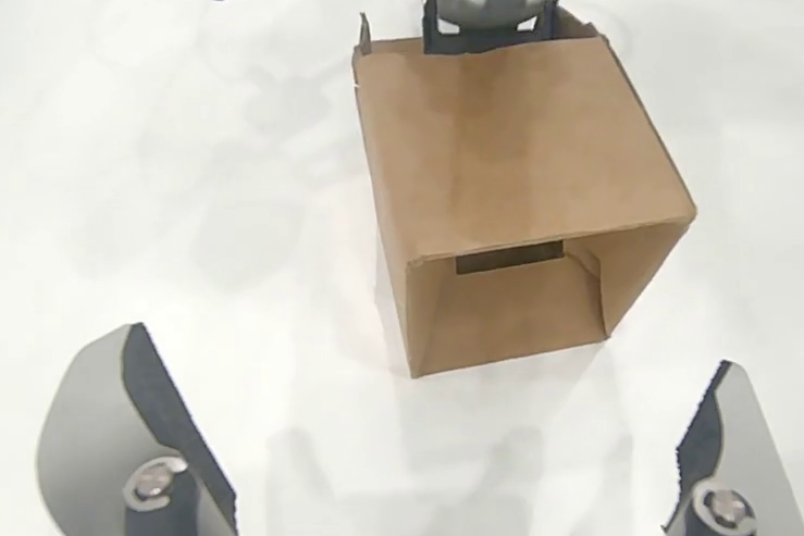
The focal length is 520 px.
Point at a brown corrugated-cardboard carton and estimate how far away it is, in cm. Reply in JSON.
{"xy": [529, 194], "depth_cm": 14.7}
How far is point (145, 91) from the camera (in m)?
0.263
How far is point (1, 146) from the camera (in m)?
0.244
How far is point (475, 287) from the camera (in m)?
0.202
